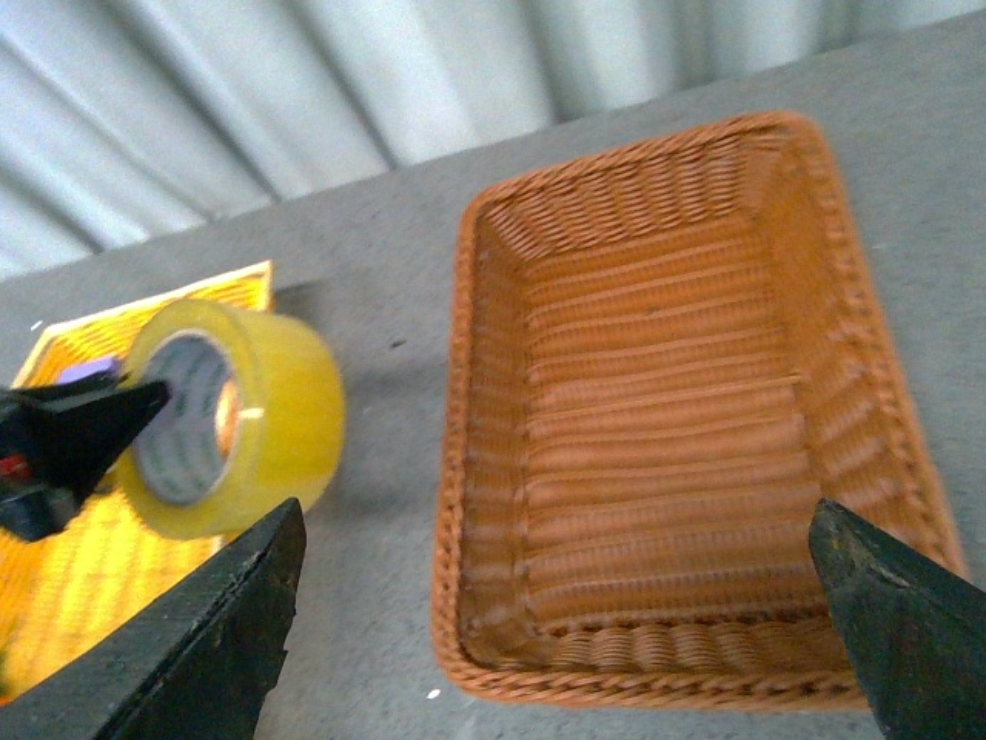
The real width of the basket at (675, 369) is roughly 24.4 centimeters.
The span of the tape from edge to edge is 9.3 centimeters.
The distance between the lens and the basket at (675, 369) is 39.6 centimeters.
